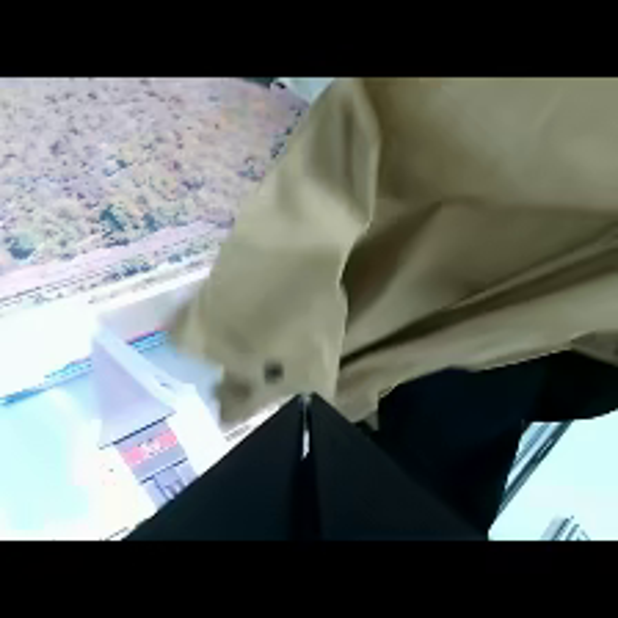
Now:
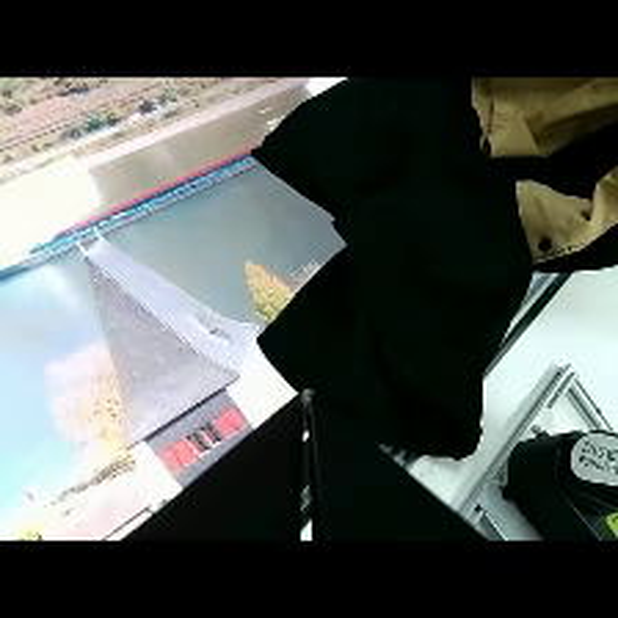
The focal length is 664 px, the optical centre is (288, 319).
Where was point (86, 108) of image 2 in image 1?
[126, 257]
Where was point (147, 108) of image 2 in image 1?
[175, 259]
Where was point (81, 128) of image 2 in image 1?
[121, 272]
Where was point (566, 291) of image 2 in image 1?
[562, 444]
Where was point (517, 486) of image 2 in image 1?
out of view
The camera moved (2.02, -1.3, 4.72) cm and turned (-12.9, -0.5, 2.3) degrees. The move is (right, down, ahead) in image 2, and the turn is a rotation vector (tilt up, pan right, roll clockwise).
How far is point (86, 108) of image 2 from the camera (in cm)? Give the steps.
In image 1: (126, 257)
Lens distortion: small
Corrected for the turn = (126, 257) rotated by (12.9, 0.5, -2.3) degrees = (119, 108)
Parallax in x = 119 − 86 = 33 px
Pixels from centre = 119 − 288 = -169 px
Depth = (focal length × move right − pixels from centre × move ahead) / parallax = (664 × 2.02 − (-169) × 4.72) / 33 = (1341.28 − (-797.68)) / 33 = 2138.96 / 33 = 64.8 cm
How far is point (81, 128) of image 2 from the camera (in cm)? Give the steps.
In image 1: (121, 272)
Lens distortion: small
Corrected for the turn = (121, 272) rotated by (12.9, 0.5, -2.3) degrees = (115, 124)
Parallax in x = 115 − 81 = 34 px
Pixels from centre = 115 − 288 = -173 px
Depth = (focal length × move right − pixels from centre × move ahead) / parallax = (664 × 2.02 − (-173) × 4.72) / 34 = (1341.28 − (-816.56)) / 34 = 2157.84 / 34 = 63.5 cm
